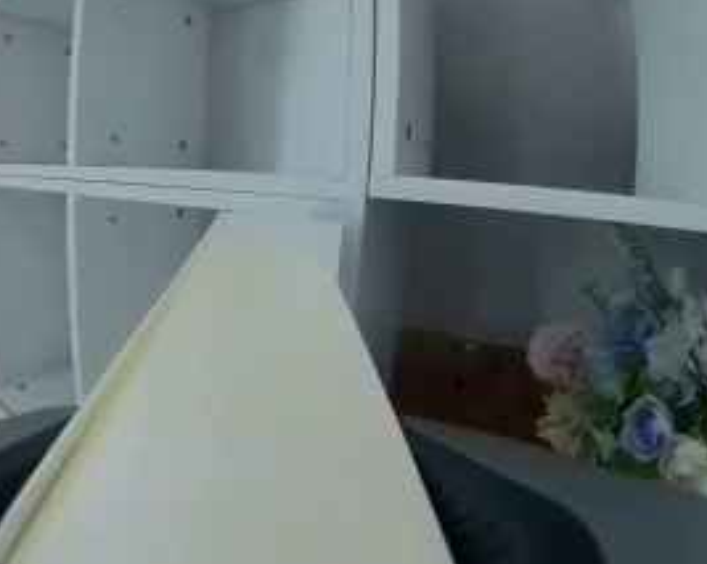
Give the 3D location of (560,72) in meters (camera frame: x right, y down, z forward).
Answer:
(0.286, -0.260, 0.482)

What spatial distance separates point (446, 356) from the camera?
1.019 meters

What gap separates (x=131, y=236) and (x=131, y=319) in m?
0.111

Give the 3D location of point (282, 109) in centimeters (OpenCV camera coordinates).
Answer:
(-9.0, -23.4, 50.4)

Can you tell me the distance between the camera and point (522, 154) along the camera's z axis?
1.983 feet

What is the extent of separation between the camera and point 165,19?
0.406 meters

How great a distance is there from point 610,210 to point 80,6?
1.632 feet

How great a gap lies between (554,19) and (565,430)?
45.2cm

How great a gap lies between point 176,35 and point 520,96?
1.582 ft

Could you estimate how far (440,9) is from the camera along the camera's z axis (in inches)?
17.72

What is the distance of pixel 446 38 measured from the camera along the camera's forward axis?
48.2 cm

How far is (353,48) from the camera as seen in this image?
0.783 ft

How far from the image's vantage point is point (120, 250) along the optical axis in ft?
1.394

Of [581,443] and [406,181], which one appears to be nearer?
[406,181]

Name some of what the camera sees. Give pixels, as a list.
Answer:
- flowers (631, 356)

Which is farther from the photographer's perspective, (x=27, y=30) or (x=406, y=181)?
(x=27, y=30)

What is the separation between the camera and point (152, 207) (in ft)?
1.519
